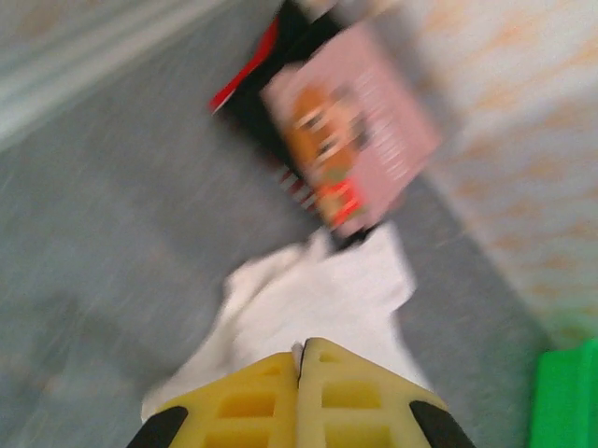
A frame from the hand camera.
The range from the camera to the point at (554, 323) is 799 mm.
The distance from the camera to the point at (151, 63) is 433 mm.
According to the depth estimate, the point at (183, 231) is 416 mm from the camera.
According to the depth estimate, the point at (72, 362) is 337 mm from the camera.
